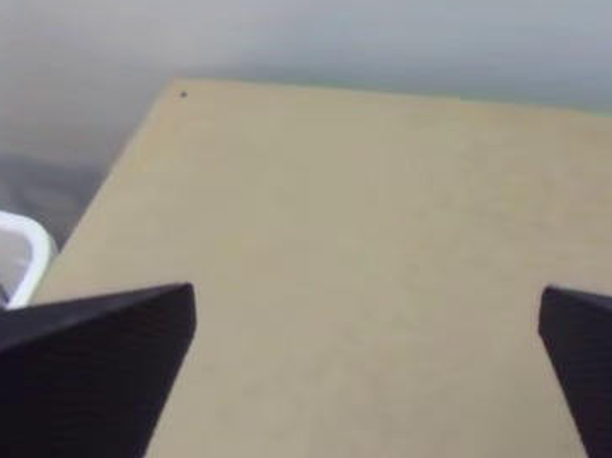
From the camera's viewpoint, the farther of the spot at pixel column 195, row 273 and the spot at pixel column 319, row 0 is the spot at pixel column 319, row 0.
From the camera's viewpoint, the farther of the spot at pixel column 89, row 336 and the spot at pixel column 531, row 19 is the spot at pixel column 531, row 19.
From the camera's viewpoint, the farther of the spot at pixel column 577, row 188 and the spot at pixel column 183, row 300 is the spot at pixel column 577, row 188.
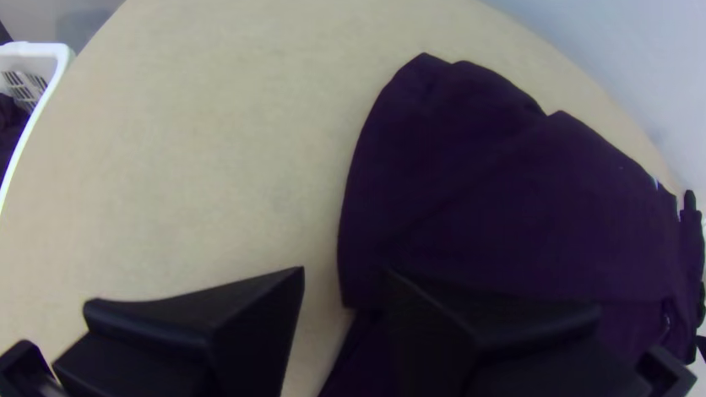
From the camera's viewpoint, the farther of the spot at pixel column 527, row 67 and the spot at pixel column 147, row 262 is the spot at pixel column 527, row 67.
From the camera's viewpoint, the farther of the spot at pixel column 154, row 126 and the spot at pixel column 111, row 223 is the spot at pixel column 154, row 126.
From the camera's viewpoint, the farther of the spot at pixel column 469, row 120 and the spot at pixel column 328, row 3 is the spot at pixel column 328, row 3.
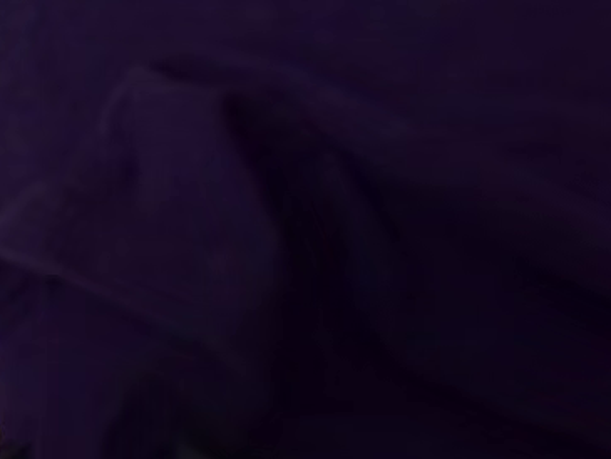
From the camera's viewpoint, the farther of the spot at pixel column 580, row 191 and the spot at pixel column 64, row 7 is the spot at pixel column 64, row 7.
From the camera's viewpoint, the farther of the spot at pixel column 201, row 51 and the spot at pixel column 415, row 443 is the spot at pixel column 201, row 51.
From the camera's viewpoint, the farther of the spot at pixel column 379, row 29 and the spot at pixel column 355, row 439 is the spot at pixel column 379, row 29.
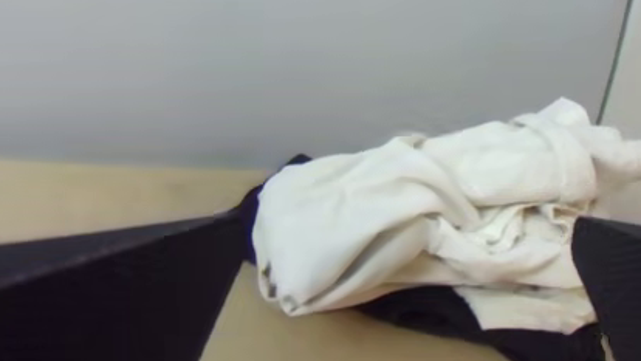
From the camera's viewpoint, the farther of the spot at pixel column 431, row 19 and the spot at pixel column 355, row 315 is the spot at pixel column 431, row 19.
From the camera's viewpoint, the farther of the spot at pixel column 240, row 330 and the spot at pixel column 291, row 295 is the spot at pixel column 240, row 330.
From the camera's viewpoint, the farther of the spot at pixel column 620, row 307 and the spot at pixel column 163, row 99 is the spot at pixel column 163, row 99.
